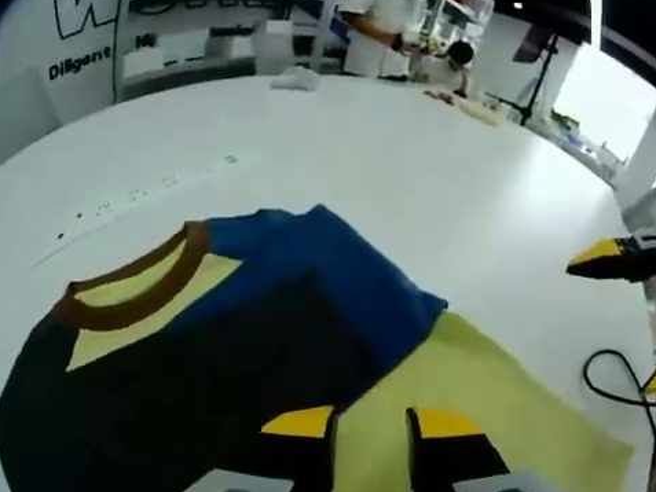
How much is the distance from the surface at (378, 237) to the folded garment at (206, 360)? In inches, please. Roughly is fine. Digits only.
7
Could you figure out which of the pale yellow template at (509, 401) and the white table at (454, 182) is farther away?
white table
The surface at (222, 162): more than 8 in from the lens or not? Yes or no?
yes
